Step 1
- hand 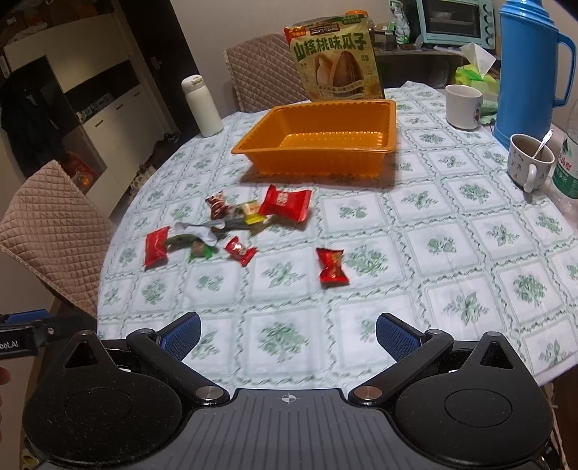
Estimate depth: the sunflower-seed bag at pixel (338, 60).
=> approx. 49cm
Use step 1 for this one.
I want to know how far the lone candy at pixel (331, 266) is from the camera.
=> approx. 31cm
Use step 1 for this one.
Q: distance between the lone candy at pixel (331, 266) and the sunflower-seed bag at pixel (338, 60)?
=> approx. 48cm
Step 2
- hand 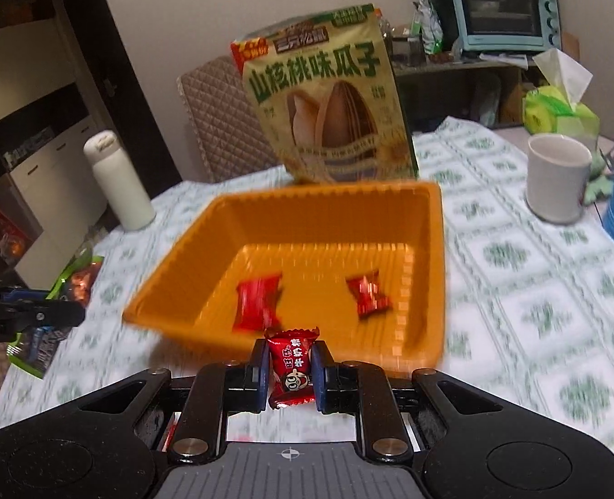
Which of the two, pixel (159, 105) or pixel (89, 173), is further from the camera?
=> pixel (89, 173)
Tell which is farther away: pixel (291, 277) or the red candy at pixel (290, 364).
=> pixel (291, 277)
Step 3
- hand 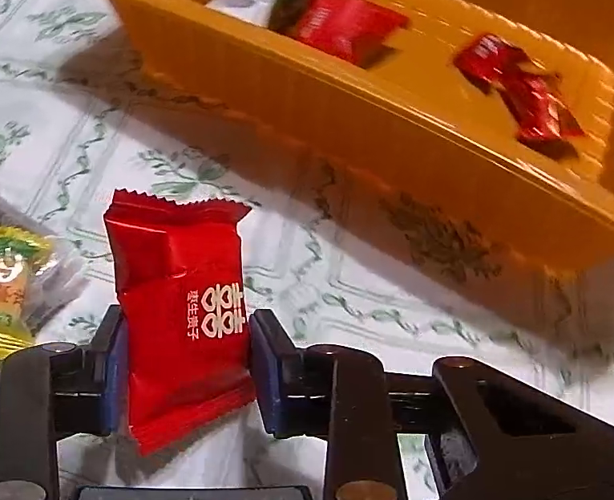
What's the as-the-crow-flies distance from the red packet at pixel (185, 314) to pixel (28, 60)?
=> approx. 21cm
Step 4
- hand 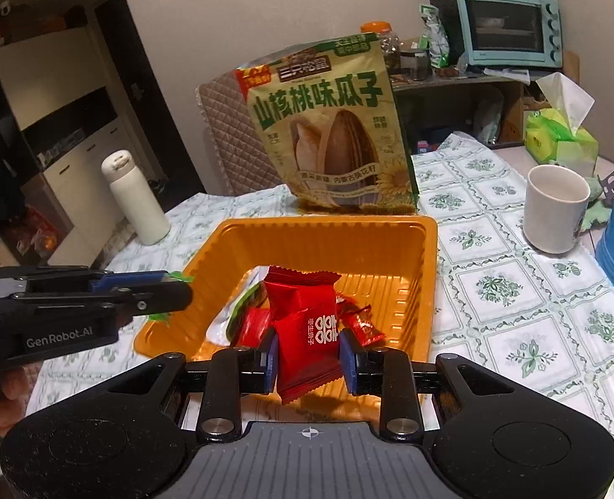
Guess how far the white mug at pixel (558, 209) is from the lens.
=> approx. 26cm
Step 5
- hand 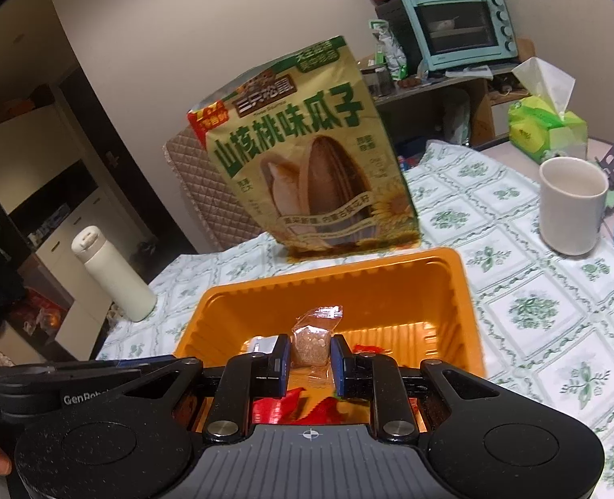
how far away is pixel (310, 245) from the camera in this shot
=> approx. 40cm
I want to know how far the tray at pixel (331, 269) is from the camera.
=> approx. 28cm
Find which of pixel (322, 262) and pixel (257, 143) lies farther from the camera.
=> pixel (322, 262)
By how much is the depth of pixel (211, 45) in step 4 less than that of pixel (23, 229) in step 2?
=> 65cm
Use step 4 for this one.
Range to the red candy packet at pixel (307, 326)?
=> approx. 13cm
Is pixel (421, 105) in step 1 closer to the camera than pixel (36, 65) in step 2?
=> yes
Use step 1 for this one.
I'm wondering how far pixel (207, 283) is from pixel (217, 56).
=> approx. 143cm
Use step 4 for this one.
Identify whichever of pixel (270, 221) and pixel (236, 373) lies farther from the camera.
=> pixel (270, 221)
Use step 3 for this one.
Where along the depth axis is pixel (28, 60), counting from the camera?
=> approx. 27cm
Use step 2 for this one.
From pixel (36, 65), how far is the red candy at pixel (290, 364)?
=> approx. 305cm
